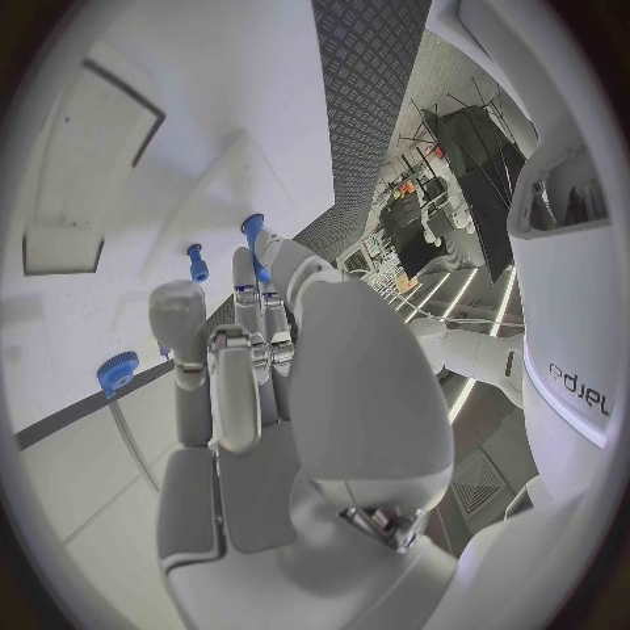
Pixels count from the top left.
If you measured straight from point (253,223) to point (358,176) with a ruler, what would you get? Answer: 0.15 m
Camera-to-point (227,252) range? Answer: 0.15 m
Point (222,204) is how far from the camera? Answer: 0.10 m
